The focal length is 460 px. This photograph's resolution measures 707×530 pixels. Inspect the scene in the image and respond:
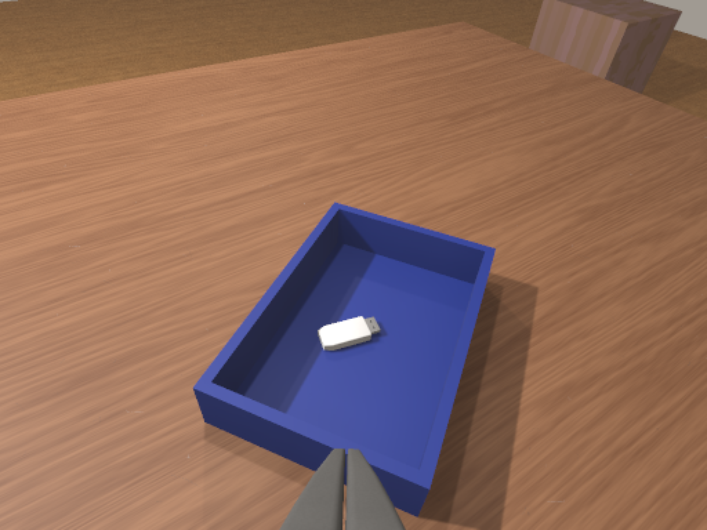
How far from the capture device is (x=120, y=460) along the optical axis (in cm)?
28.3

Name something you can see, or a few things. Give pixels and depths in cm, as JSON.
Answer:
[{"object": "plug", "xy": [347, 333], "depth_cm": 35.0}, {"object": "tray", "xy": [365, 376], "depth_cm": 33.2}]

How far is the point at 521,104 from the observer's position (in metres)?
0.695

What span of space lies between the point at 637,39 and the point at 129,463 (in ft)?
8.464

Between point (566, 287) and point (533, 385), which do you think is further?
point (566, 287)

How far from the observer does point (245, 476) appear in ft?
0.916

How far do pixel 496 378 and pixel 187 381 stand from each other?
224 mm

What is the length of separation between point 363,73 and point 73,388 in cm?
62.4

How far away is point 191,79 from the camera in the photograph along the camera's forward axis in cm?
69.7

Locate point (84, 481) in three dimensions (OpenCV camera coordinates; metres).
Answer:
(-0.160, 0.129, 0.273)

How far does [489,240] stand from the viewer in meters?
0.455

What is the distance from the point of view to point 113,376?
1.064 feet

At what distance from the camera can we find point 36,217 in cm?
44.5

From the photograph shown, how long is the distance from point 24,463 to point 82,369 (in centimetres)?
6.7

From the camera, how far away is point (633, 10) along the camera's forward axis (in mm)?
2133

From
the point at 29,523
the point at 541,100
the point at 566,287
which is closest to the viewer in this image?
the point at 29,523

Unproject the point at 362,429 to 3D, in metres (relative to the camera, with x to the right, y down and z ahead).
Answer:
(0.006, 0.109, 0.302)

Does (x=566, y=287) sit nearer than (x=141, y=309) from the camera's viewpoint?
No
